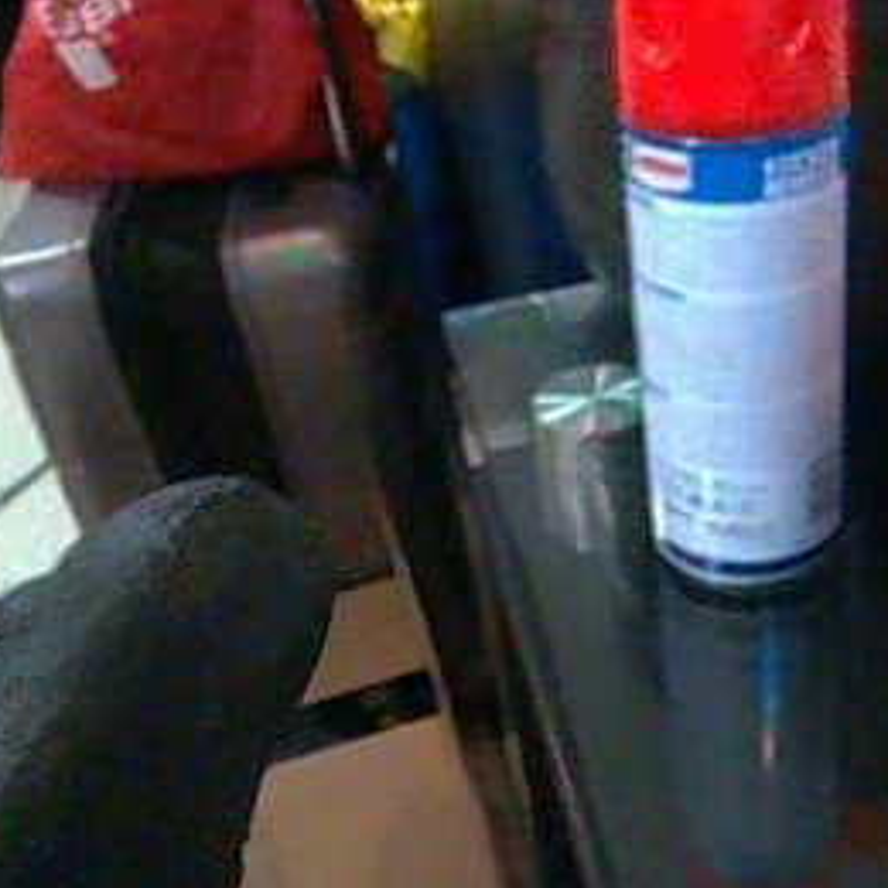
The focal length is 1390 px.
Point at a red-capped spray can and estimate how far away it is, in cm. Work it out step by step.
Location: (732, 223)
Edges: (628, 231), (846, 225)
Size in pixels = sqrt((846 - 628)^2 + (231 - 225)^2) = 218 px
Physical size: about 5.8 cm
Depth = focal length * physical size / size in pixels = 1390 * 5.8 / 218 = 37.0 cm
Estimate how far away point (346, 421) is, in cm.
101.8
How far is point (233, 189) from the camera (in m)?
0.987
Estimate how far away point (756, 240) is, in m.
0.357
